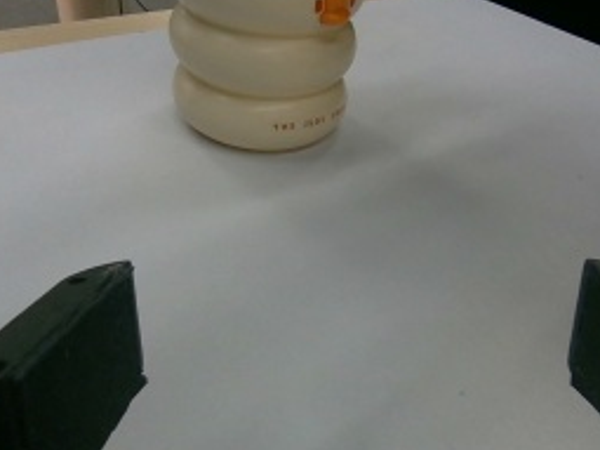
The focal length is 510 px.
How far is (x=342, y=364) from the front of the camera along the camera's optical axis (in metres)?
0.19

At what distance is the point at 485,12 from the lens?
0.56 meters

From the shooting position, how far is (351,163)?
293mm

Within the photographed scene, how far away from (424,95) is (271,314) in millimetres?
241

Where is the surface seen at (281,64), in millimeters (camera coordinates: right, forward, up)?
(-9, 251, 78)

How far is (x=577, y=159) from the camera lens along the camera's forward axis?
1.074ft

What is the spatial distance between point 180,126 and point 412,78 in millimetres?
193

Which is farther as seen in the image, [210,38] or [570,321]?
[210,38]

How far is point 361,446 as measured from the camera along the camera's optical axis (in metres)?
0.16

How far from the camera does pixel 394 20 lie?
0.51 m

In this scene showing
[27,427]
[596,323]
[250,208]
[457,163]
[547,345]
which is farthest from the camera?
[457,163]

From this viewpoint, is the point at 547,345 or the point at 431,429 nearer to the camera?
the point at 431,429

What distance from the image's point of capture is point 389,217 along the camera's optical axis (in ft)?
0.85

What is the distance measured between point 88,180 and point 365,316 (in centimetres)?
15.2

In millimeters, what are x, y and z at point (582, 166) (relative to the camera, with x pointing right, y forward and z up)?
(180, 321, 38)

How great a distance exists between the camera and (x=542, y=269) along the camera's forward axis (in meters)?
0.24

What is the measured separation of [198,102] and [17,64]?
15.1 cm

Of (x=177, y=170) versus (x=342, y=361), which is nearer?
(x=342, y=361)

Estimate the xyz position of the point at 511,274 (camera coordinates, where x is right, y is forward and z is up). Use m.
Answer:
(0.100, 0.236, -0.023)

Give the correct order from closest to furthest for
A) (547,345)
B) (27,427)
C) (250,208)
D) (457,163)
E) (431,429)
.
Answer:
1. (27,427)
2. (431,429)
3. (547,345)
4. (250,208)
5. (457,163)

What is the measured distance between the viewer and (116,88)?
331 mm

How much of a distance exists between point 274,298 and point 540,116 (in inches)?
10.60

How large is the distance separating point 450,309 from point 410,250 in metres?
0.04
